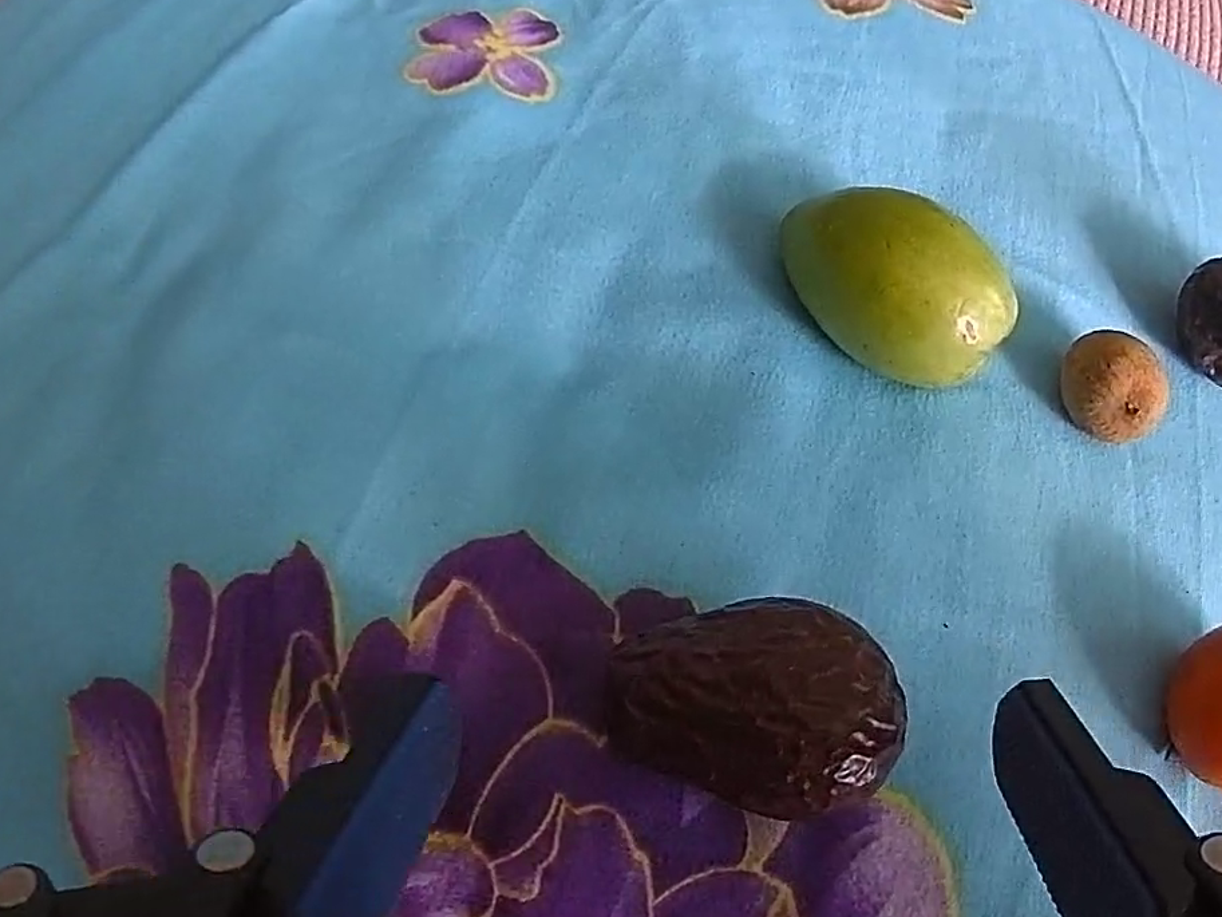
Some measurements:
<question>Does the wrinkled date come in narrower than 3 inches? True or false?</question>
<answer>True.</answer>
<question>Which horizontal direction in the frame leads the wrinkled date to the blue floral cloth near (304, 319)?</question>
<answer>left</answer>
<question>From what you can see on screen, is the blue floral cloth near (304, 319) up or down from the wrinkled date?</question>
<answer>up</answer>
